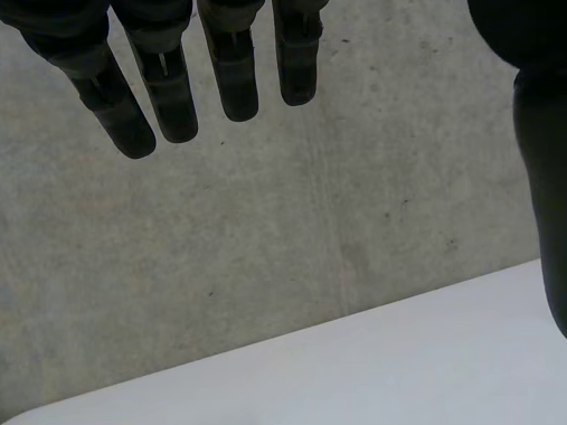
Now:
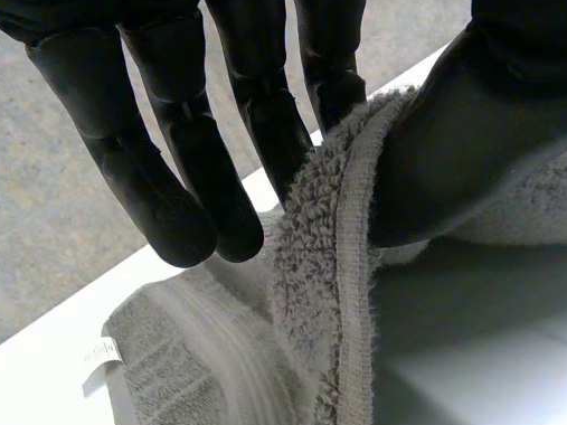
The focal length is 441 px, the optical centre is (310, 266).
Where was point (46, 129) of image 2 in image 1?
[176, 234]
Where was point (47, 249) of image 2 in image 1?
[134, 332]
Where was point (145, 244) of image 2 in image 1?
[218, 353]
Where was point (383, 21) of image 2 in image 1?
[504, 218]
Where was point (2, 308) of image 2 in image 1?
[76, 369]
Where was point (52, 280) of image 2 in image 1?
[126, 359]
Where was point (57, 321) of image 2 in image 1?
[117, 405]
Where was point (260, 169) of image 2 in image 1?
[344, 318]
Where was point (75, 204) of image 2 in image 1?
[173, 301]
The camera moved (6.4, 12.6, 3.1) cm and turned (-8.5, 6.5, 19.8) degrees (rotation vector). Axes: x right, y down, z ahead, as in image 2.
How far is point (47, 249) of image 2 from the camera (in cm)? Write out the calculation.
Match in image 1: (134, 332)
Lens distortion: small
Corrected for the turn = (134, 332) rotated by (8.5, -6.5, -19.8) degrees = (102, 335)
Parallax in y = 335 - 249 = 86 px
Pixels from centre = 335 - 266 = 69 px
Depth = (focal length * move down - pixels from centre * move ahead) / parallax = (441 * 12.6 - 69 * 3.1) / 86 = (5556.6 - 213.9) / 86 = 5342.7 / 86 = 62.1 cm
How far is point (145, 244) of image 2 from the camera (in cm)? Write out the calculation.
Match in image 1: (218, 353)
Lens distortion: small
Corrected for the turn = (218, 353) rotated by (8.5, -6.5, -19.8) degrees = (192, 324)
Parallax in y = 324 - 244 = 80 px
Pixels from centre = 324 - 266 = 58 px
Depth = (focal length * move down - pixels from centre * move ahead) / parallax = (441 * 12.6 - 58 * 3.1) / 80 = (5556.6 - 179.8) / 80 = 5376.8 / 80 = 67.2 cm
